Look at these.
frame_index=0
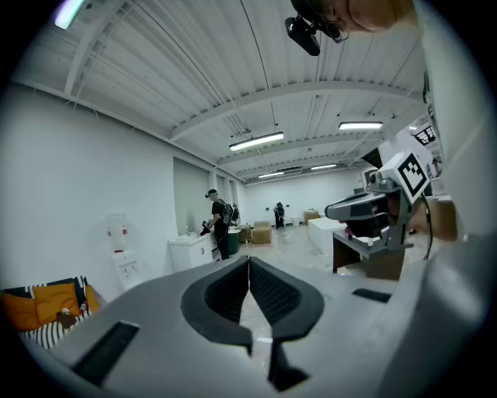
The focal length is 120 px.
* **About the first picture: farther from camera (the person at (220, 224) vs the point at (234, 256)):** point at (234, 256)
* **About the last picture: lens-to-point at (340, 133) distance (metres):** 2.73
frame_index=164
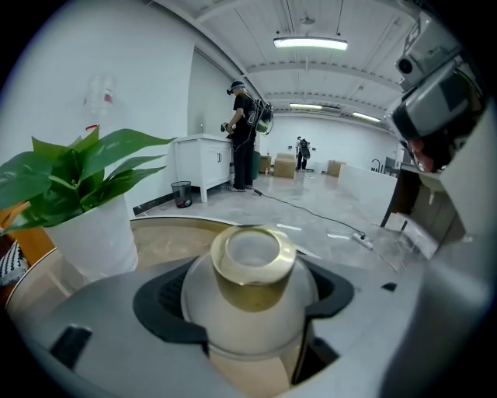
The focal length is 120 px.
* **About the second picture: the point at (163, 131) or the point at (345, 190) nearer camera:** point at (163, 131)
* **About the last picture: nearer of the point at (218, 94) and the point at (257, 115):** point at (257, 115)
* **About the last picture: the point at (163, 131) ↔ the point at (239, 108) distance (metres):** 1.03
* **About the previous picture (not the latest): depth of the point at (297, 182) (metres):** 5.37
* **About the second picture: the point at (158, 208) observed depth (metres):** 1.25
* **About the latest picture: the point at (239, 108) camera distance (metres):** 1.37
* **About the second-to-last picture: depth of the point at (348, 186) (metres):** 4.79
